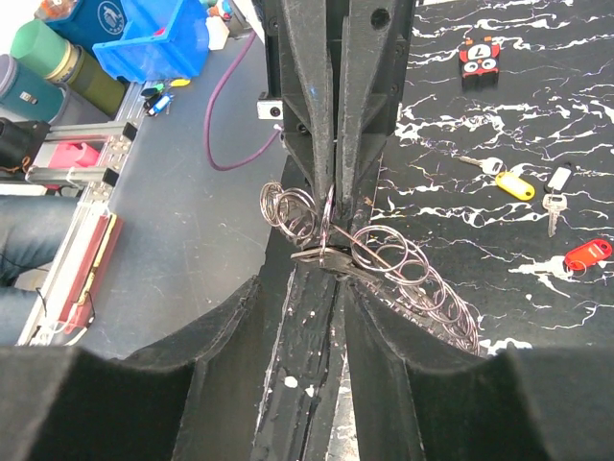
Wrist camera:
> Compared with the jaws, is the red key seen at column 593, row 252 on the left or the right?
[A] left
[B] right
B
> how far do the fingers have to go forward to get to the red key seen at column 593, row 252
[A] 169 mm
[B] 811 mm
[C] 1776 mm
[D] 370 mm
A
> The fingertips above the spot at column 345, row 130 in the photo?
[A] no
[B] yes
A
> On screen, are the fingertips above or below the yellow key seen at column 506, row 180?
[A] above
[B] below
B
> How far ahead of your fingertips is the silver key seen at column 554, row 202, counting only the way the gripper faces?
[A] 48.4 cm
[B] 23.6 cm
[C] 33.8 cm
B
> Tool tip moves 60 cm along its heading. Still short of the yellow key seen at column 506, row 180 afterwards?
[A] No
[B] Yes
A
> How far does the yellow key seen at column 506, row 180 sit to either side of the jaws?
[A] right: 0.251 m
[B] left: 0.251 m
A
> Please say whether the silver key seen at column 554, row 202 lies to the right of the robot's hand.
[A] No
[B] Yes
B
